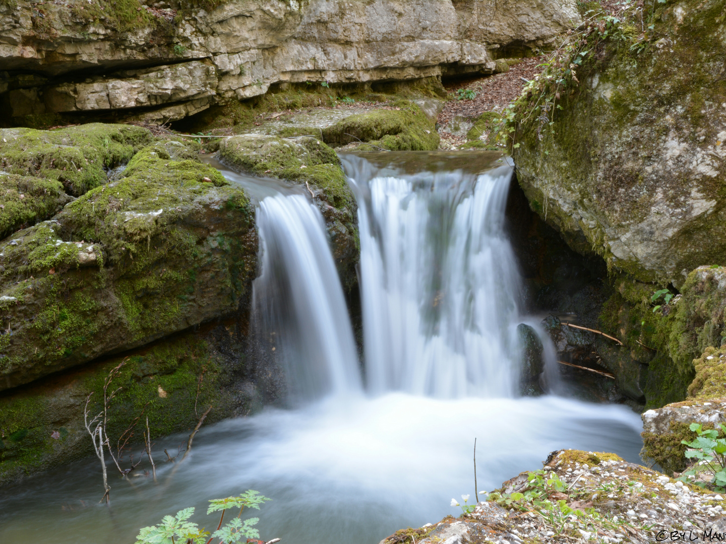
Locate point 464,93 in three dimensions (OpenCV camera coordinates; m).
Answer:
(2.94, -5.19, 14.31)

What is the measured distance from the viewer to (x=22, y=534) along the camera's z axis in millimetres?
3487

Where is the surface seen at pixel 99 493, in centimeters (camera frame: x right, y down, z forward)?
(-218, 183, 398)

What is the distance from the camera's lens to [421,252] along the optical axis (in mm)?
6540

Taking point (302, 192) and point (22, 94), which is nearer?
point (302, 192)

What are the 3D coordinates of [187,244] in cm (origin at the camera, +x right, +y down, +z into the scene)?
(-168, -27, 464)

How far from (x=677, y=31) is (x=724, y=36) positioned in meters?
0.36

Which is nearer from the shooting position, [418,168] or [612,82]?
[612,82]

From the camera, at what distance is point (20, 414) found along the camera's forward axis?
408 cm

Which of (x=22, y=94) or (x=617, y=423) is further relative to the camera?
(x=22, y=94)

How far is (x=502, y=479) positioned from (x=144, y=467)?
3.22 metres

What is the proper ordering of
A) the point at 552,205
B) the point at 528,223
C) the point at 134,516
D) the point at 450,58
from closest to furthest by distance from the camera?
the point at 134,516 < the point at 552,205 < the point at 528,223 < the point at 450,58

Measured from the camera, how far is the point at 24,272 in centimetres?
393

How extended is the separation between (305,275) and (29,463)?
311 centimetres

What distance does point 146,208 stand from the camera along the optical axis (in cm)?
447

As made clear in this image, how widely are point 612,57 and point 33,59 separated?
306 inches

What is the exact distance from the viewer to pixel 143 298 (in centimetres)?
458

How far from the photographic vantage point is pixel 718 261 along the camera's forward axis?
15.2 feet

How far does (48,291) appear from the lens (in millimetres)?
3956

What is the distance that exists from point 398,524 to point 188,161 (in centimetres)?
425

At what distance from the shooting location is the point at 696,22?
4429 millimetres

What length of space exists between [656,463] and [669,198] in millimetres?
2858

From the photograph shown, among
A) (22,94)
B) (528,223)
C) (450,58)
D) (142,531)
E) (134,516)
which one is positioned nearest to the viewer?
(142,531)
